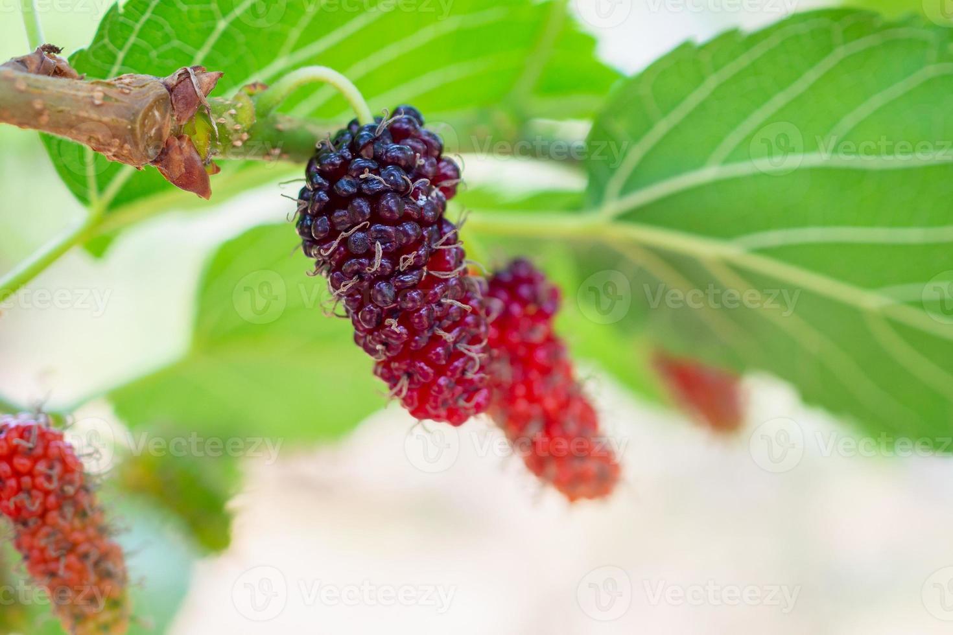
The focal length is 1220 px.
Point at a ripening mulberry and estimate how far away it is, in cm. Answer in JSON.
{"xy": [397, 260], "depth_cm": 10.5}
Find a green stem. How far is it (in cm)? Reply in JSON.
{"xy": [312, 77], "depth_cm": 10.5}
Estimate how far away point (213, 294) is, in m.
0.148
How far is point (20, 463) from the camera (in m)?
0.107
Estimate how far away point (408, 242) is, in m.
0.104
